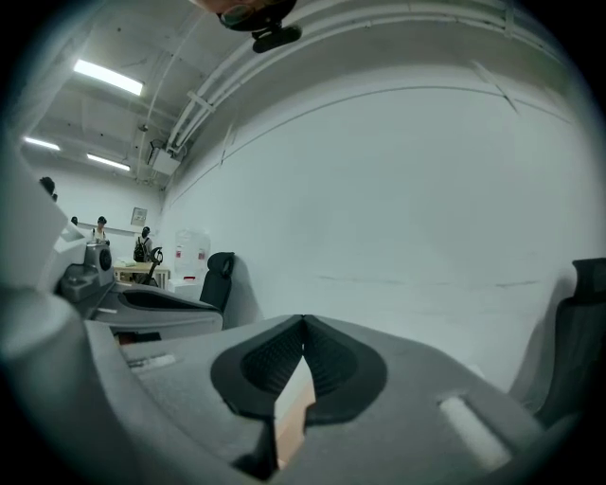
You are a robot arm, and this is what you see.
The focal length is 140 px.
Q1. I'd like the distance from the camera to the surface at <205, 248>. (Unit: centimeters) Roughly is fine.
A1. Roughly 115 centimeters

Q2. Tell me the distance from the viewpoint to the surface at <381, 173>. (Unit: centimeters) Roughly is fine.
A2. Roughly 54 centimeters

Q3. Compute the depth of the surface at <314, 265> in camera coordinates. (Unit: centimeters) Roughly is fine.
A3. Roughly 63 centimeters

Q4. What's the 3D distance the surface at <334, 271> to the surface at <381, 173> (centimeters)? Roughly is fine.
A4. Roughly 46 centimeters

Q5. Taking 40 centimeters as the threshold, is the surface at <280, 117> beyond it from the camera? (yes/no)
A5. Yes

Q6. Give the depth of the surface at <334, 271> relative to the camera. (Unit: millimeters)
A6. Roughly 585 millimeters

